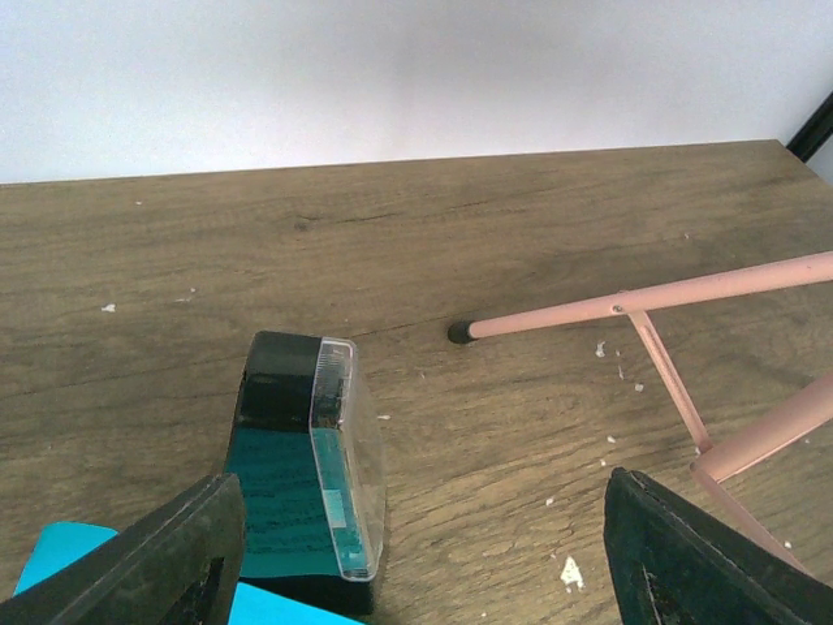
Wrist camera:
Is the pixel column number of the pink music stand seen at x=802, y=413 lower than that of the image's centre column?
no

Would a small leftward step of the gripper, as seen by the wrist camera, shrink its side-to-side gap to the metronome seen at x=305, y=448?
yes

